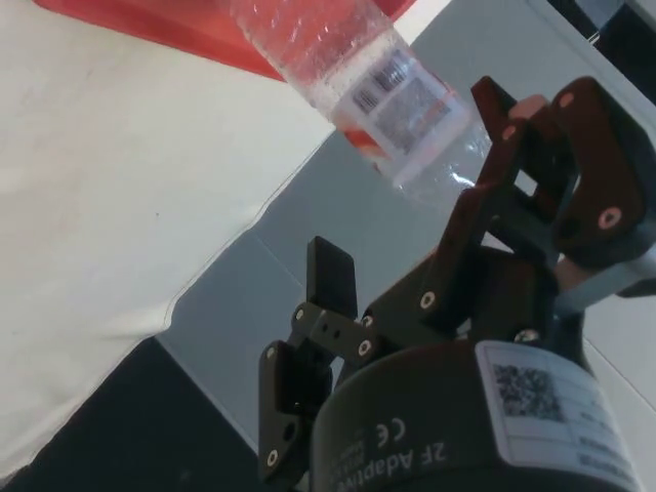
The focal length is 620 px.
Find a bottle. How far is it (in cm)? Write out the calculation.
Location: (338, 50)
Endpoints: (328, 119), (405, 42)
Span in pixels = sqrt((405 - 328)**2 + (119 - 42)**2) = 109 px
Physical span ~ 5.3 cm
Distance from the camera = focal length * physical span / span in pixels = 620 * 5.3 / 109 = 30.1 cm
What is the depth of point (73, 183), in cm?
42.3
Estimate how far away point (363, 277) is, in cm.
144.7
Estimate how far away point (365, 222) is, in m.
1.425
